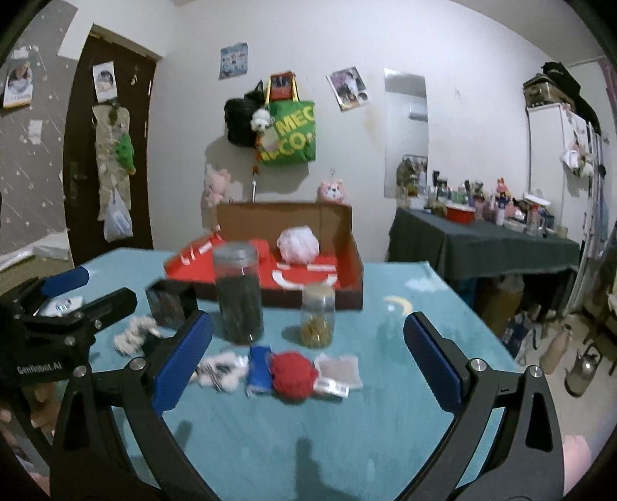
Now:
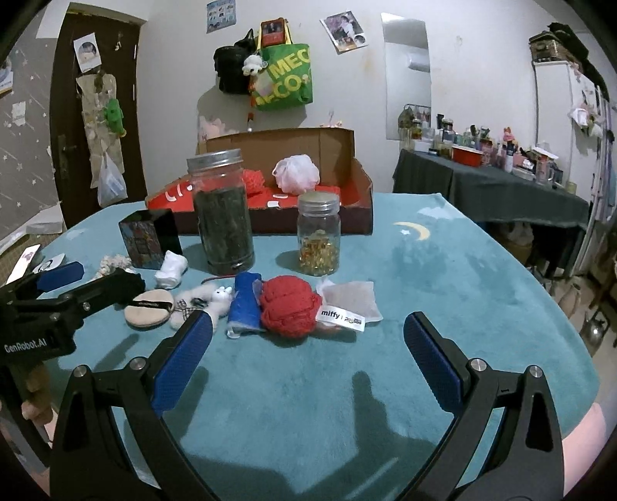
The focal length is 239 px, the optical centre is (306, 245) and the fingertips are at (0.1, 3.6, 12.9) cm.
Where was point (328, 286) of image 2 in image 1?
[323, 360]
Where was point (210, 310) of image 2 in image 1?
[232, 375]
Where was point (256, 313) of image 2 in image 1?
[268, 379]
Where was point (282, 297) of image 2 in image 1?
[289, 370]
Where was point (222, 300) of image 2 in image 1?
[242, 367]
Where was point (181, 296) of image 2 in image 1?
[206, 360]
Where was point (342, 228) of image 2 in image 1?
[337, 305]
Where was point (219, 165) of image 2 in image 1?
[240, 259]
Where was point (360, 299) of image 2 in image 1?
[347, 371]
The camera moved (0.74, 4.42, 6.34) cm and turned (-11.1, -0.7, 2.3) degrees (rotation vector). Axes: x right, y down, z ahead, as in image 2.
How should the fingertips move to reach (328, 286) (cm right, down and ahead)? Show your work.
In image 1: (323, 360)
Lens distortion: too large to triangulate
Depth by eye ≈ 21.1 cm
Right of the camera = (x - centre x) × depth / focal length = (328 - 306) × 21.1 / 239 = 1.9 cm
Down from the camera = (y - centre y) × depth / focal length = (286 - 245) × 21.1 / 239 = 3.6 cm
Offset = (right, down, depth) - fingertips = (1.9, 3.6, 21.1) - (0.1, 3.6, 12.9) = (1.8, 0.0, 8.2) cm
Between the fingers? no
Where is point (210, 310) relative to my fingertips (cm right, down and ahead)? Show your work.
In image 1: (232, 375)
Lens distortion: too large to triangulate
Depth by eye ≈ 17.9 cm
Right of the camera ≈ -7.8 cm
Down from the camera ≈ 5.3 cm
Offset = (right, down, depth) - fingertips = (-7.8, 5.3, 17.9) - (0.1, 3.6, 12.9) = (-7.9, 1.7, 5.0) cm
Between the fingers? no
